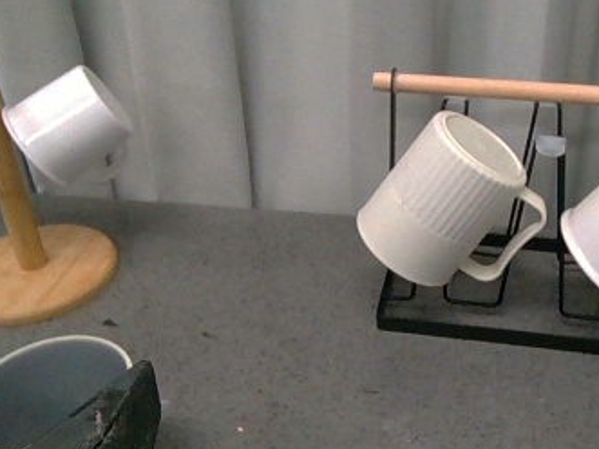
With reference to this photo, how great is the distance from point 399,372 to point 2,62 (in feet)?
1.438

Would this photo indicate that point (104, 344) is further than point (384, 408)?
No

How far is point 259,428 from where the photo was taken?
0.468 meters

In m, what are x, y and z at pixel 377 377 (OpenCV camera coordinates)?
(0.055, 0.106, 0.500)

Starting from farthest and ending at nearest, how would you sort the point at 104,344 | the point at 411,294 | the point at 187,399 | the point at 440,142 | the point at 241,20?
the point at 241,20
the point at 411,294
the point at 187,399
the point at 440,142
the point at 104,344

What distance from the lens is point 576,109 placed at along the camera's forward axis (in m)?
0.527

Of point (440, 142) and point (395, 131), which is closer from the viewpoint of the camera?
point (440, 142)

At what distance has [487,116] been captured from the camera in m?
0.532

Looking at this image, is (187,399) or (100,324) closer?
(187,399)

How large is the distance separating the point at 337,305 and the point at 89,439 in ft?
1.619

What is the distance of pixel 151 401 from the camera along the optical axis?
10.0 centimetres

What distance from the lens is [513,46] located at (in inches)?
22.75

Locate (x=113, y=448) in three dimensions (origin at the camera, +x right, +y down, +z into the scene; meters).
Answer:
(-0.021, 0.026, 0.086)

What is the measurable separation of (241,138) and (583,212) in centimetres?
33.3

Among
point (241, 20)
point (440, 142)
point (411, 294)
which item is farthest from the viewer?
point (241, 20)

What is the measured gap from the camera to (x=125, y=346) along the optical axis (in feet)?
1.796

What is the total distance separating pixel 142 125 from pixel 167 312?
0.195 metres

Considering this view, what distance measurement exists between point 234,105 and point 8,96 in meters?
0.204

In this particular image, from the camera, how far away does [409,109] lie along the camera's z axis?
1.741 feet

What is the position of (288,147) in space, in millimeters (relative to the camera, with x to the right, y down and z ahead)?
(-9, -72, 679)

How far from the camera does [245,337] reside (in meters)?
0.547

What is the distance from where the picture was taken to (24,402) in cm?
40.7

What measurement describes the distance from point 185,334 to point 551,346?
0.271 metres
